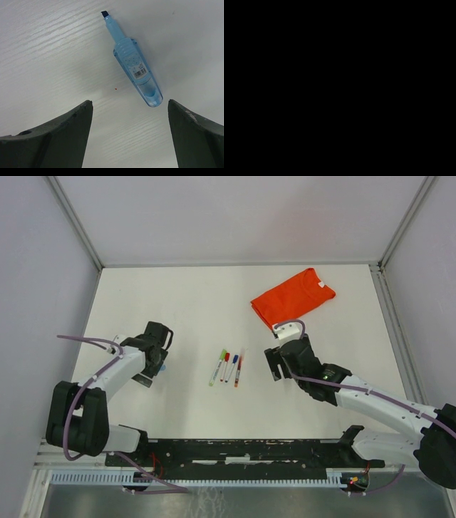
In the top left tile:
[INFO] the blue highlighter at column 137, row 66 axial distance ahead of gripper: 3.3 cm.
